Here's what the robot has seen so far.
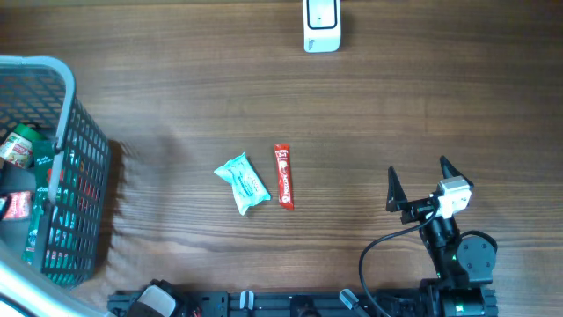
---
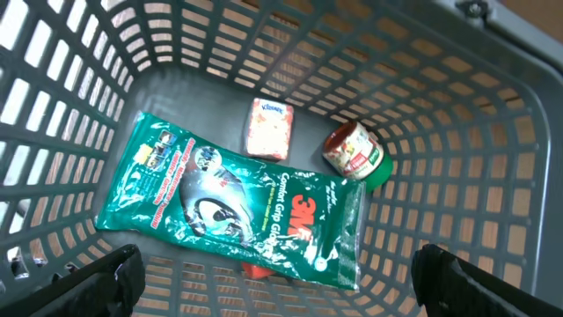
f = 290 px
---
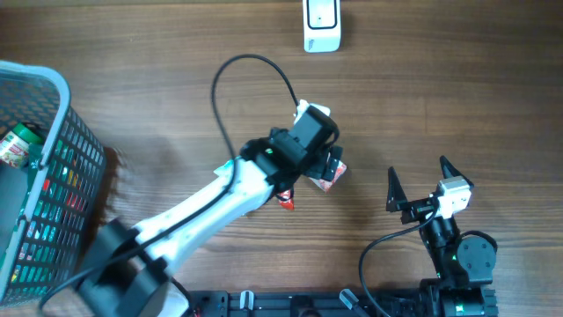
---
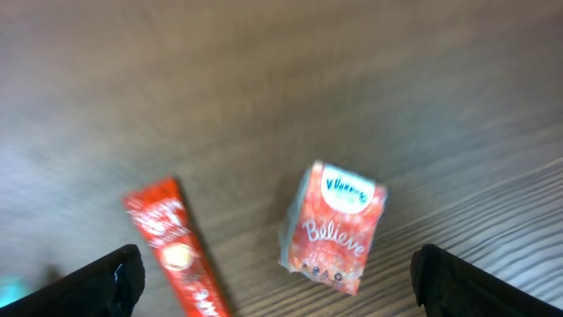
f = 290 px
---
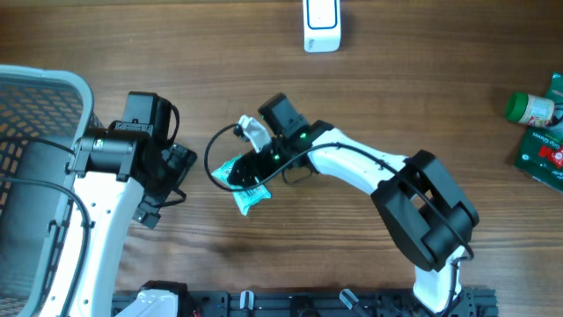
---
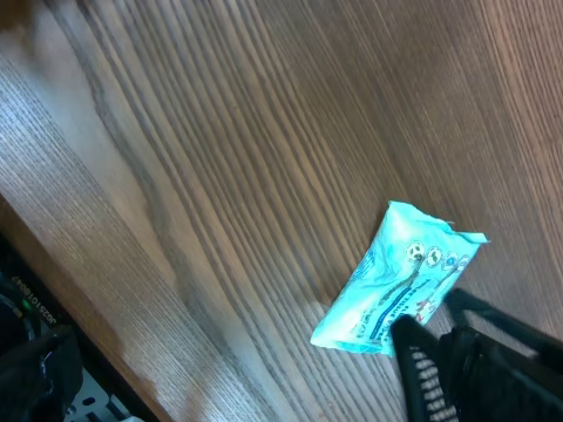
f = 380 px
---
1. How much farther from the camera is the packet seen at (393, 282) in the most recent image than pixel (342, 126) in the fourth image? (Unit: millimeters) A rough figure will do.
37 millimeters
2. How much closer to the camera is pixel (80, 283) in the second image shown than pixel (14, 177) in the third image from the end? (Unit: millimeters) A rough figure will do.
125 millimeters
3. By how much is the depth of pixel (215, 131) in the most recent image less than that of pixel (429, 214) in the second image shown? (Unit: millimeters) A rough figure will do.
84 millimeters
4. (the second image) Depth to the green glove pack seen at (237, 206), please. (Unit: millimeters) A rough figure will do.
Approximately 335 millimeters
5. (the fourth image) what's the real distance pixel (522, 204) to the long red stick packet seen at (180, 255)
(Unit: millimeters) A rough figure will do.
Approximately 266 millimeters
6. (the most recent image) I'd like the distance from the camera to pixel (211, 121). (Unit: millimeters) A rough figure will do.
Approximately 251 millimeters
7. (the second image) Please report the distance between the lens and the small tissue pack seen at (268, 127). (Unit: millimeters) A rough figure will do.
Approximately 369 millimeters
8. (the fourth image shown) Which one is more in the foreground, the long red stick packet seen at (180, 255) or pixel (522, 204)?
The long red stick packet seen at (180, 255)
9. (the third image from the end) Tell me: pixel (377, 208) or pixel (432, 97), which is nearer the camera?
Pixel (377, 208)
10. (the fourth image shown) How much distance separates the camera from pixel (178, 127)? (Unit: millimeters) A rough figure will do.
Approximately 206 millimeters
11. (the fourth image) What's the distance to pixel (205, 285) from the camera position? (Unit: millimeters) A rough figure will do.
Approximately 187 millimeters
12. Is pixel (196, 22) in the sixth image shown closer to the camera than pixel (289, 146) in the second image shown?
Yes
